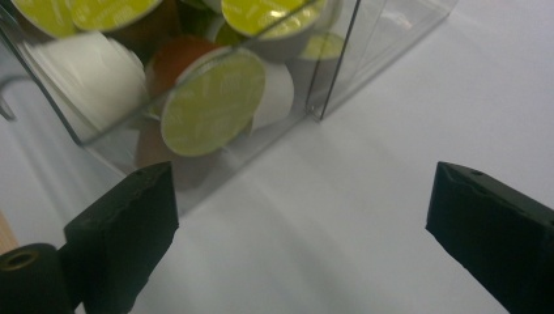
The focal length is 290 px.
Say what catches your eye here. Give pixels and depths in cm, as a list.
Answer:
- lime-lidded capsule (213,102): 11.5 cm

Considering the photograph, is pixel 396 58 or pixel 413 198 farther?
pixel 396 58

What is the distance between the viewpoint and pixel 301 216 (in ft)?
0.579

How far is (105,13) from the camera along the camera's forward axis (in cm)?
13.0

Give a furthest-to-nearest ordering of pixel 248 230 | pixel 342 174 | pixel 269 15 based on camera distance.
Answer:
pixel 342 174 > pixel 248 230 > pixel 269 15

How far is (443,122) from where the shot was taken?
21.7 centimetres

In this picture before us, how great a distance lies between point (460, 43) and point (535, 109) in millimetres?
83

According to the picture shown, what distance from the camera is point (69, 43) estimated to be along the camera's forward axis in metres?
0.123

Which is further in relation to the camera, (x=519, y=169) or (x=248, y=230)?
(x=519, y=169)

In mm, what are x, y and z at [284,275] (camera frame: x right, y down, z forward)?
(4, 67, 160)

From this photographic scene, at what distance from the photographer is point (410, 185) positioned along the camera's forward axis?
0.191m

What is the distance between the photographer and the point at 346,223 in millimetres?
176

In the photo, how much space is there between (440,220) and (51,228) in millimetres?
200

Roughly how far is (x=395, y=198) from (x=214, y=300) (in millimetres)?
126

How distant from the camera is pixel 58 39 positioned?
5.37 inches

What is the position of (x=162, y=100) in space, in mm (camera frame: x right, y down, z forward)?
(-39, -19, 97)

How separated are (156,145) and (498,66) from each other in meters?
0.289

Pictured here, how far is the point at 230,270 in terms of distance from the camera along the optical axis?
16.0 cm
